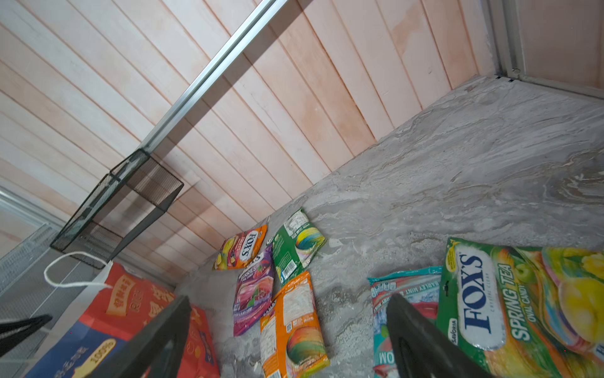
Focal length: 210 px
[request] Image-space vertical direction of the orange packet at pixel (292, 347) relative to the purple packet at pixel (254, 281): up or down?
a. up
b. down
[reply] b. down
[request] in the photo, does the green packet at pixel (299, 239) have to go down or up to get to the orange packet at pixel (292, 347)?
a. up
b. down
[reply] b. down
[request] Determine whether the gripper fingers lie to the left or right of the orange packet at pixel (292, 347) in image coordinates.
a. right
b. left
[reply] b. left
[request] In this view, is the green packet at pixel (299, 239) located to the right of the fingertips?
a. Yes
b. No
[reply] a. Yes
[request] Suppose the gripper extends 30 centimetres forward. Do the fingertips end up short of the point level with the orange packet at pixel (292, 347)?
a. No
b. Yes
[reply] a. No
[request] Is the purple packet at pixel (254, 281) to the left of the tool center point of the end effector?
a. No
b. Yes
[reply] b. Yes
